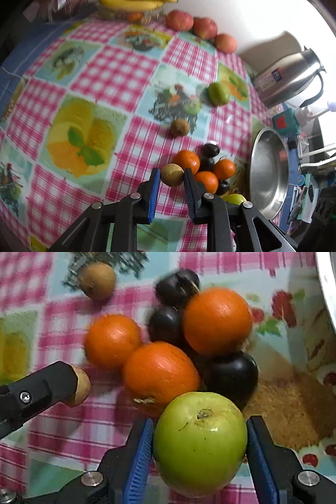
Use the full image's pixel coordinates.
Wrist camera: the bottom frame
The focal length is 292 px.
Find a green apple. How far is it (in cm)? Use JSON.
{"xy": [199, 443], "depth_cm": 10.0}
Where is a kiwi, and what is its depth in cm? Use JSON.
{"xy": [80, 386], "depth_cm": 15.6}
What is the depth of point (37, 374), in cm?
12.7
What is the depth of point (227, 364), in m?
0.14
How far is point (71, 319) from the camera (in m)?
0.21
